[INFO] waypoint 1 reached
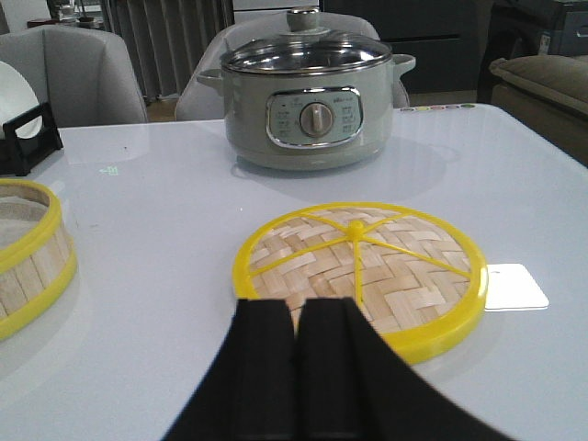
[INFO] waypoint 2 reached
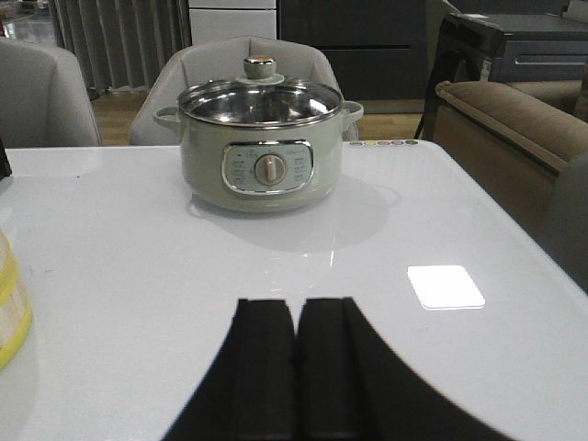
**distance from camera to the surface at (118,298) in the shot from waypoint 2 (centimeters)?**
49.5 centimetres.

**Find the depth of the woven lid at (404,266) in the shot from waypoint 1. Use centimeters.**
36.7 centimetres.

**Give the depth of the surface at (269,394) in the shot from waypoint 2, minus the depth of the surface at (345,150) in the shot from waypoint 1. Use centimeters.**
-50.0 centimetres.

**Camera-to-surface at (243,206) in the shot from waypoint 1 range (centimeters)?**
55.2 centimetres.

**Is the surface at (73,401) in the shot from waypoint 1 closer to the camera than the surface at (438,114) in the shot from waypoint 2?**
Yes.

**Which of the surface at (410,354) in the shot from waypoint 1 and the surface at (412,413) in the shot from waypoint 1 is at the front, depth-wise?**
The surface at (412,413) in the shot from waypoint 1.

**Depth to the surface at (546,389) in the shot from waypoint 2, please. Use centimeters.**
39.8 centimetres.

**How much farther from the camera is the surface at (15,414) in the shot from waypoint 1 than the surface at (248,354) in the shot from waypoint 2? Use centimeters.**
21.0 centimetres.

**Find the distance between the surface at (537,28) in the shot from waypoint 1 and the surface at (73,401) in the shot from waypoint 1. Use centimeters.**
195.1 centimetres.

